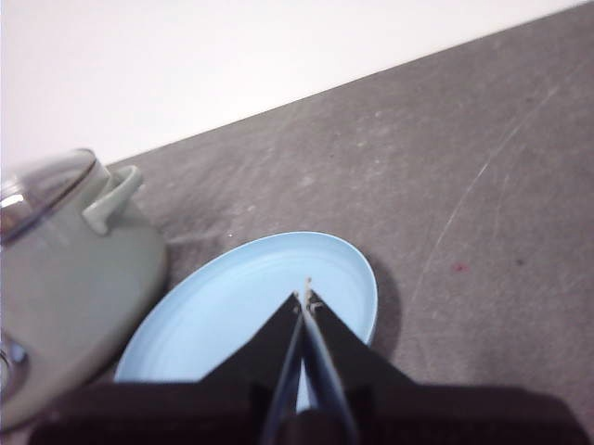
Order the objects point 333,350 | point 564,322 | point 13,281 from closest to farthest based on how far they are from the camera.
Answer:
point 333,350 < point 564,322 < point 13,281

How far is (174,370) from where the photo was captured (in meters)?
0.314

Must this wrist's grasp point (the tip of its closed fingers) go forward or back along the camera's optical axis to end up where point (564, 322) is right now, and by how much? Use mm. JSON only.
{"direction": "forward", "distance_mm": 99}

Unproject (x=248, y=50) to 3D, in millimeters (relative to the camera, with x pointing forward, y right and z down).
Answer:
(765, -102, -312)

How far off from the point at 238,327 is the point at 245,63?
0.593 meters

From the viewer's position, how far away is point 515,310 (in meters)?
0.251

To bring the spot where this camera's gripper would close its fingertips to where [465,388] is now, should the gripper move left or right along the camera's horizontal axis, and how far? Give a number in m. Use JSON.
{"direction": "right", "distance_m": 0.022}

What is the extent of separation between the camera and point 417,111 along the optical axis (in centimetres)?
53.7

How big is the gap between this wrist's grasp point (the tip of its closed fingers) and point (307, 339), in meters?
0.023

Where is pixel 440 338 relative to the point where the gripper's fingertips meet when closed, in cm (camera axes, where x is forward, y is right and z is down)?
(12.1, 8.3, 4.6)

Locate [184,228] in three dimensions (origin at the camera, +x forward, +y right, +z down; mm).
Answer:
(527, -151, 9)

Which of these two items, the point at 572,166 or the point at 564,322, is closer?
the point at 564,322

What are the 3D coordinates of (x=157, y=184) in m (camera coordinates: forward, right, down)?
(0.708, -0.248, -0.061)

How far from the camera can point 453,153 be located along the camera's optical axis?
0.420 metres

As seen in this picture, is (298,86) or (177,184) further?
(298,86)

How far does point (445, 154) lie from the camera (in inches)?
16.68

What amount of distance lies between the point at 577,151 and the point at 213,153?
0.545 m

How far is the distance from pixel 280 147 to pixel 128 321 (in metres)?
0.354

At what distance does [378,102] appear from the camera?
2.018 ft

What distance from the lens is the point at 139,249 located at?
374mm

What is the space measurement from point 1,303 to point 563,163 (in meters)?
0.433

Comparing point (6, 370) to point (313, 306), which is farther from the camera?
point (6, 370)

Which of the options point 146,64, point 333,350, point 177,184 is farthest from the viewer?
point 146,64

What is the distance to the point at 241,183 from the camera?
576 mm

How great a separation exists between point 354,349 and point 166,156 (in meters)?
0.814

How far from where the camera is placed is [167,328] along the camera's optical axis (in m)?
0.346

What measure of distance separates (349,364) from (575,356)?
18.8cm
